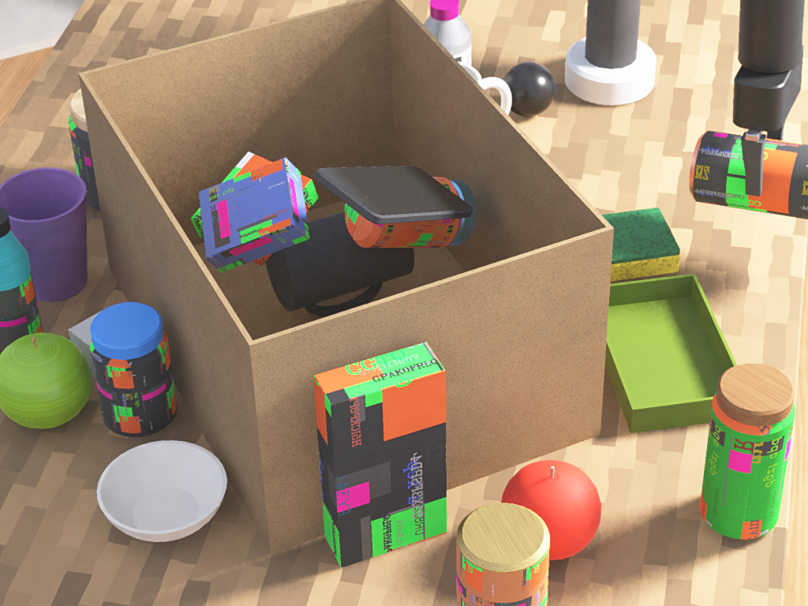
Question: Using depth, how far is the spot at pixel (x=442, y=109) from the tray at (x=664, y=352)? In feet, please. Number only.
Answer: 1.0

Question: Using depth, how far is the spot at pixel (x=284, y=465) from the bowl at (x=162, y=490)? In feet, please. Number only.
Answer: 0.5

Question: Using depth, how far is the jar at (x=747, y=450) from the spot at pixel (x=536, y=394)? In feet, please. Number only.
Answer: 0.6

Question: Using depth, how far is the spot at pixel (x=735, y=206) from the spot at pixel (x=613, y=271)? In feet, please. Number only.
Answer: 0.4

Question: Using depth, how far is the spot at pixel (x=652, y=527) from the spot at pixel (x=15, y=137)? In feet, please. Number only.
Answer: 2.7

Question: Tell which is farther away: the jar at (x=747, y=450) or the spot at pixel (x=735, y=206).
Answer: spot at pixel (x=735, y=206)

